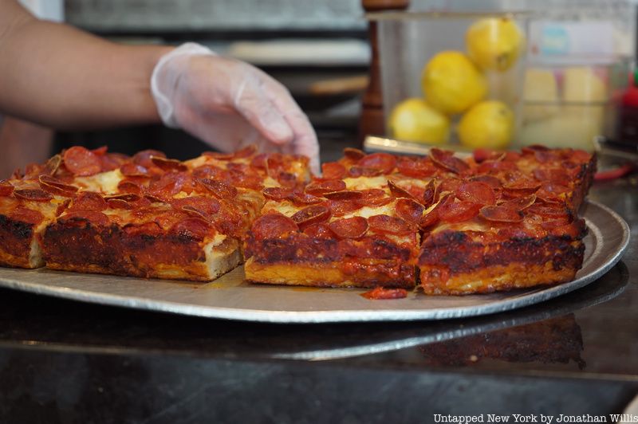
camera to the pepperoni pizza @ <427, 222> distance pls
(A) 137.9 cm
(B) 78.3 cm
B

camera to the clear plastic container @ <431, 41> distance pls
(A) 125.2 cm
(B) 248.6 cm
A

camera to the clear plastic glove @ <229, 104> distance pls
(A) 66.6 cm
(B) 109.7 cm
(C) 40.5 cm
B

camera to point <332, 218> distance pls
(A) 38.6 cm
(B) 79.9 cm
B

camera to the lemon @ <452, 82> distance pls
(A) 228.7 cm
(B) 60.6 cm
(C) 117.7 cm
C

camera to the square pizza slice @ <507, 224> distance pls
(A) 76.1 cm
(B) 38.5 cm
A

